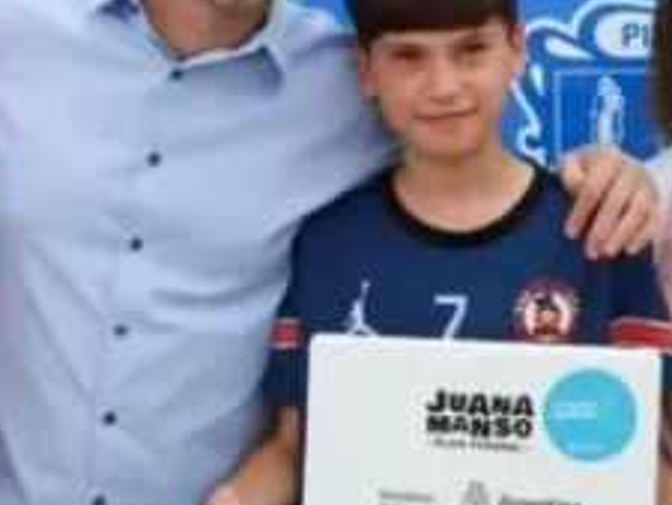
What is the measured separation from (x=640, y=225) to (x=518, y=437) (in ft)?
1.01

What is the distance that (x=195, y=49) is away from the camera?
8.40ft

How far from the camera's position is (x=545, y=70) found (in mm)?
3387

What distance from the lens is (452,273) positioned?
2308mm

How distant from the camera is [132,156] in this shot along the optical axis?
98.4 inches

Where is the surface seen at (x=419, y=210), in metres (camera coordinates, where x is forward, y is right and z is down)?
(2.37, 0.10, -0.05)

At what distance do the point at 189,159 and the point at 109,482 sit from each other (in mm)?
430

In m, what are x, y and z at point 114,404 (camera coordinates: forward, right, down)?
(2.47, -0.28, 0.20)

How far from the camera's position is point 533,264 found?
2309 mm

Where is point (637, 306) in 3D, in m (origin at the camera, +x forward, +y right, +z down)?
(2.32, 0.35, 0.06)

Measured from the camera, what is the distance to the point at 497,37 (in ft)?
7.73

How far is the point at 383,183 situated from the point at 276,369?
27cm

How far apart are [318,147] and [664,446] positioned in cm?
58

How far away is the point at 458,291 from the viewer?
90.6 inches

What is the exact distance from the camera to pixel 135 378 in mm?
2464

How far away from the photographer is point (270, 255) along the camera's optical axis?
8.12ft
